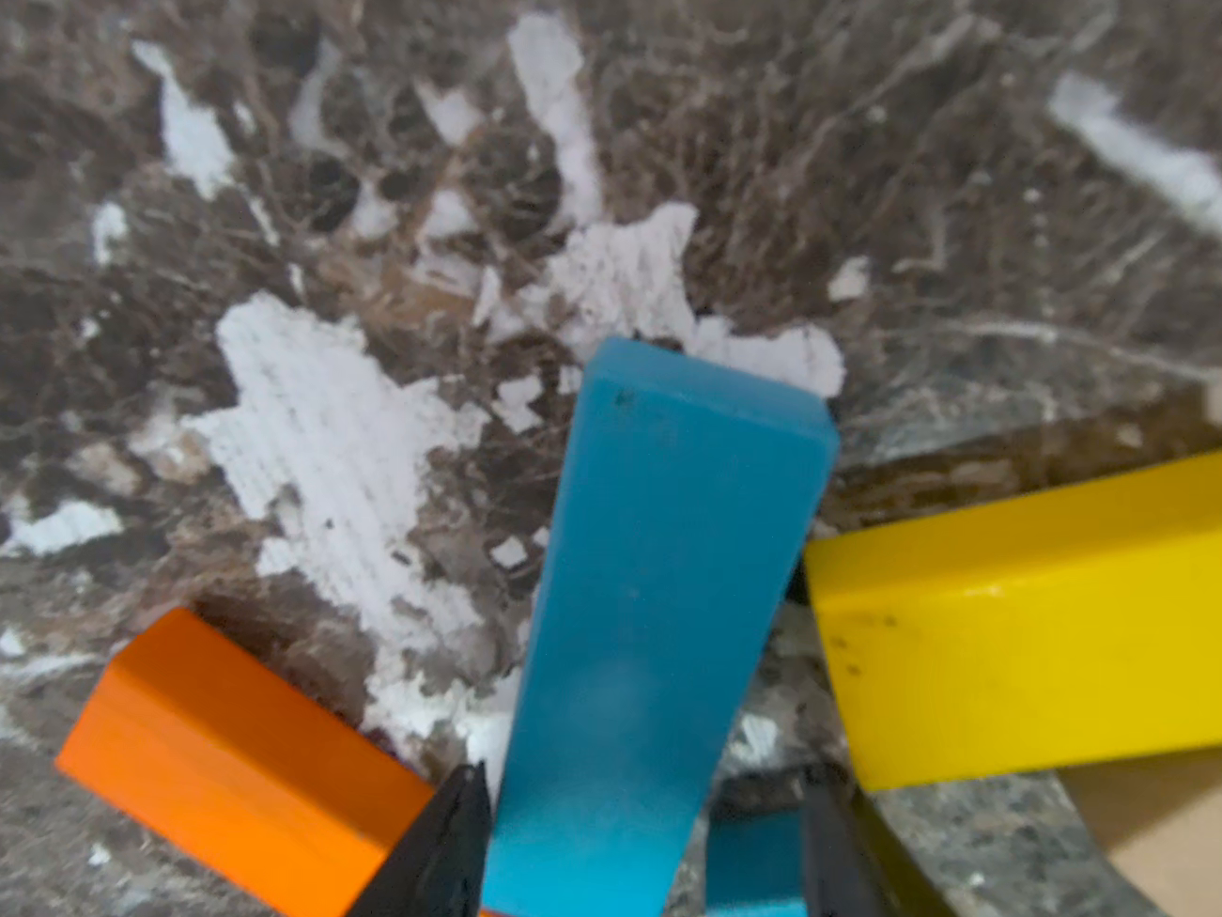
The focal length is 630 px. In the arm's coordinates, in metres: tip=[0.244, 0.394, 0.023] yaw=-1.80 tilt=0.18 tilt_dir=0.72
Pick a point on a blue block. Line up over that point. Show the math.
Blue block: at (757, 915)
Going straight down, the gripper lands at: (645, 801)
Error right in the image ~ 0.017 m
Error up in the image ~ -0.017 m
Image right, in the arm's axes = (cos(yaw), sin(yaw)) = (cos(-1.80), sin(-1.80)) = (-0.227, -0.974)
Image up, in the arm's axes = (-sin(yaw), cos(yaw)) = (0.974, -0.227)
Move = error right * image right + error up * image up = 0.017 * (-0.227, -0.974) + (-0.017) * (0.974, -0.227) = (-0.020, -0.013) m
New position = tip + move = (0.244, 0.394) + (-0.020, -0.013) = (0.224, 0.381) m
Distance to move = sqrt((-0.020)**2 + (-0.013)**2) = 0.024 m
Already lined up (within 0.02 m)? 0.024 >= 0.02, so no
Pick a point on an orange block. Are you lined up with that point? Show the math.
Orange block: at (200, 742)
Going straight down, the gripper lands at: (645, 801)
Error right in the image ~ -0.068 m
Error up in the image ~ 0.007 m
Image right, in the arm's axes = (cos(yaw), sin(yaw)) = (cos(-1.80), sin(-1.80)) = (-0.227, -0.974)
Image up, in the arm's axes = (-sin(yaw), cos(yaw)) = (0.974, -0.227)
Move = error right * image right + error up * image up = -0.068 * (-0.227, -0.974) + 0.007 * (0.974, -0.227) = (0.022, 0.065) m
New position = tip + move = (0.244, 0.394) + (0.022, 0.065) = (0.266, 0.459) m
Distance to move = sqrt(0.022**2 + 0.065**2) = 0.069 m
Lined up (within 0.02 m)? 0.069 >= 0.02, so no
